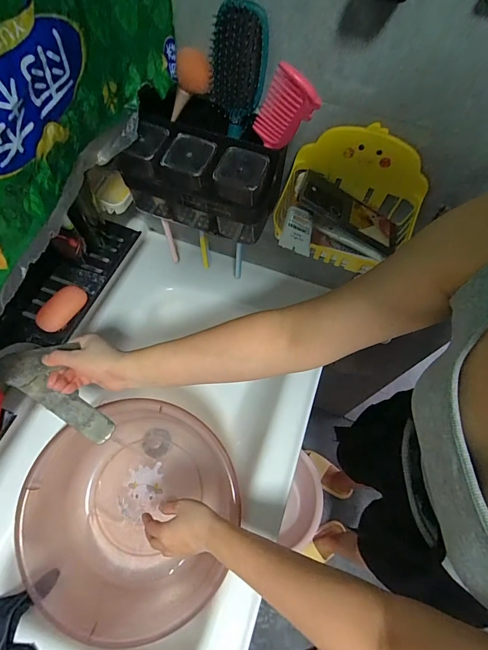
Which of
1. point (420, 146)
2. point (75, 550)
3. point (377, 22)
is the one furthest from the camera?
point (75, 550)

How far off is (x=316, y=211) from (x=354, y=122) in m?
0.121

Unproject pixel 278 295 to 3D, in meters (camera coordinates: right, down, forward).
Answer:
(0.076, -0.064, 0.746)

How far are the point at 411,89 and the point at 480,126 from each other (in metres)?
0.091

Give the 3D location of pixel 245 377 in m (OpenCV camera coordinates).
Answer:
(0.002, 0.067, 0.430)

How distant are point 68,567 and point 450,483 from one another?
2.004 feet

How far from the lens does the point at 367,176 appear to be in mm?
486

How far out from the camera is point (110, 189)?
61.6 centimetres

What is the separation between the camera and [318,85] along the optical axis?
0.420 meters

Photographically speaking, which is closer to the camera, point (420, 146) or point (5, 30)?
point (5, 30)

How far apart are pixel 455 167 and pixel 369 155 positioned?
10.7 centimetres

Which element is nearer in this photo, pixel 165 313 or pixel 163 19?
pixel 163 19

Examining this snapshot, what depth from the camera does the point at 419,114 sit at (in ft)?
1.323

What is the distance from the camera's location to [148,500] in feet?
2.047

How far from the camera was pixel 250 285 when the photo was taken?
29.56 inches

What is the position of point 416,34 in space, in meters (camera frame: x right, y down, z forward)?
(0.175, -0.294, 0.341)

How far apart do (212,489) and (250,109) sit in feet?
2.079

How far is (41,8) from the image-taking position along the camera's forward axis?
277mm

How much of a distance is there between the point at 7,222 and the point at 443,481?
45.9 cm

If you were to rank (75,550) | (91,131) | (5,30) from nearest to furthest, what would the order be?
(5,30) < (91,131) < (75,550)

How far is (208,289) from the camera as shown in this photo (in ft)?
2.448

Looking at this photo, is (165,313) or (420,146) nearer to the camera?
(420,146)

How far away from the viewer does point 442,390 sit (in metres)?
0.311
